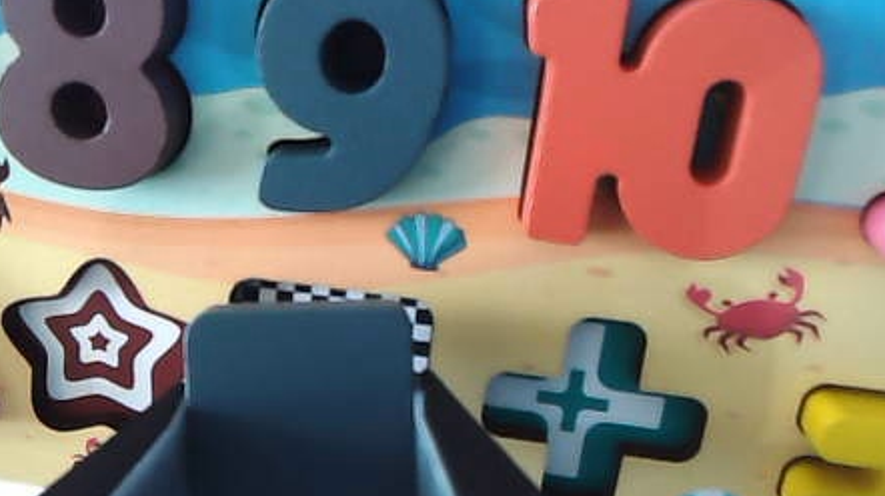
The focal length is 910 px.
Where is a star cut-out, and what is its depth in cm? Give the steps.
Position in the image: (103, 355)
Edges: (32, 384), (159, 312)
Apparent size = sqrt((159 - 32)^2 + (384 - 312)^2) = 146 px
Physical size: about 2.6 cm
Depth = focal length * physical size / apparent size = 910 * 2.6 / 146 = 16.2 cm
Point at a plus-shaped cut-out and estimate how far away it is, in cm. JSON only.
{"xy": [593, 415], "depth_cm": 14.9}
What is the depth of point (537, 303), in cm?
13.9
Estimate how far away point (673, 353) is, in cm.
14.0
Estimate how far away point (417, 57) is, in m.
0.123
